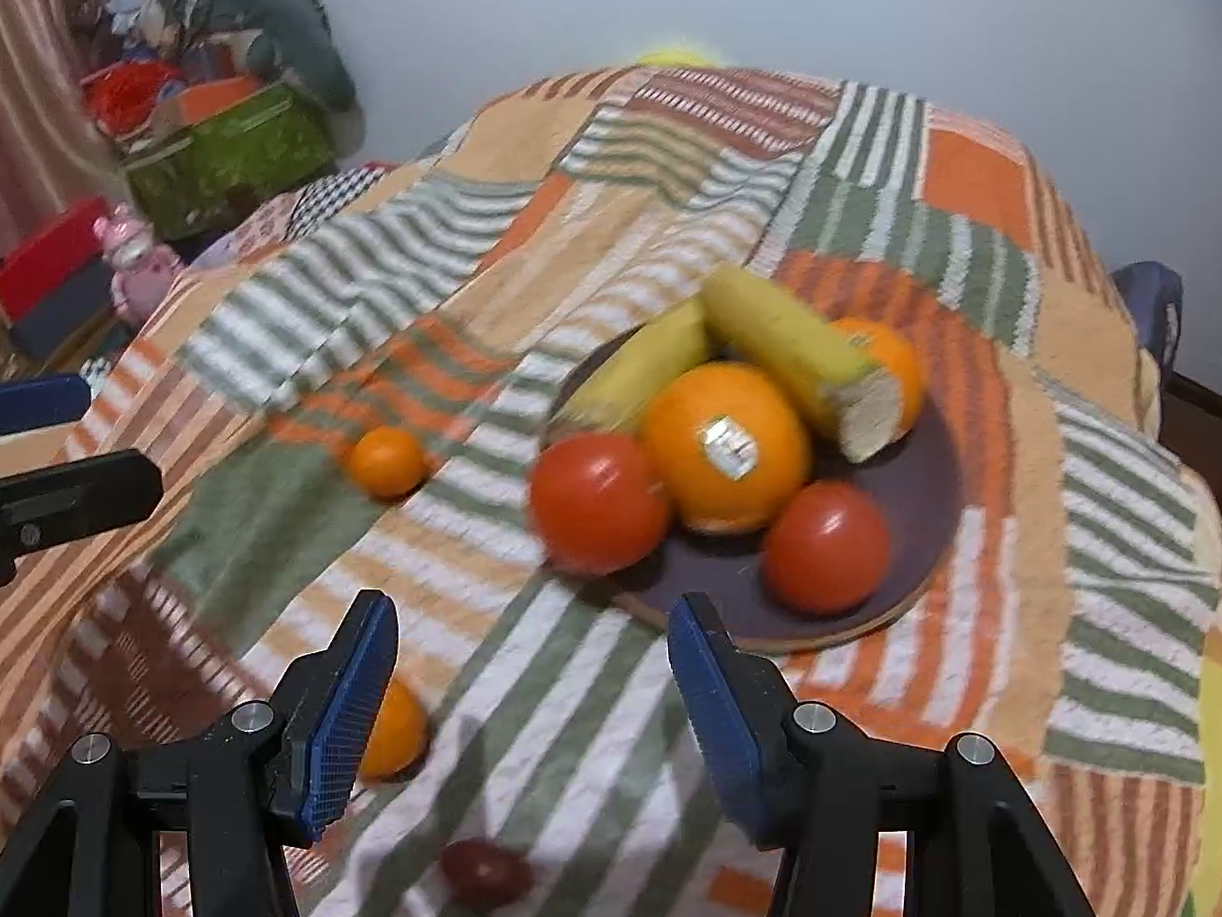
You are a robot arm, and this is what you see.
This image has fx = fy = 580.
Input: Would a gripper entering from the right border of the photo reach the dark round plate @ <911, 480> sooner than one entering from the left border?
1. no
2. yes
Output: 2
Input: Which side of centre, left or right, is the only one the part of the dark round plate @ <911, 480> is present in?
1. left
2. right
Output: 2
